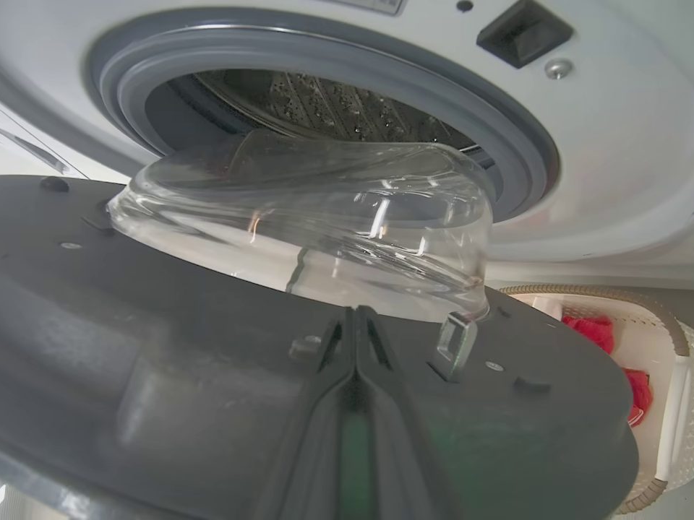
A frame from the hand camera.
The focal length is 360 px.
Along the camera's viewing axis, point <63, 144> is 281 millimetres out.
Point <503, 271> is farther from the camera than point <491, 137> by 298 millimetres.
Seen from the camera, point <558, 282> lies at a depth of 448 millimetres.
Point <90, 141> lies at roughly 294 millimetres from the camera.
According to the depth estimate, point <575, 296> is 416 millimetres from the camera.
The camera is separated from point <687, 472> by 311 millimetres.
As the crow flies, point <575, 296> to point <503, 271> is 90 millimetres.
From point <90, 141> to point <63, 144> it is 20 millimetres.
